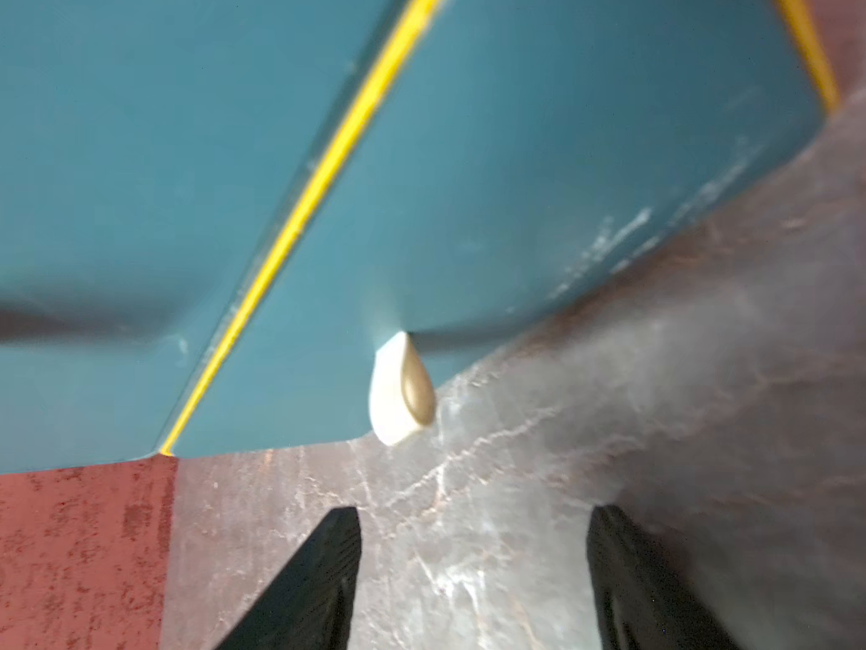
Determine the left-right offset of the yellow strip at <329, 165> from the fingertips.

left 18 millimeters

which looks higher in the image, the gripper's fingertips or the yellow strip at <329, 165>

the yellow strip at <329, 165>

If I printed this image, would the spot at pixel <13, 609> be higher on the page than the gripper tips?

no

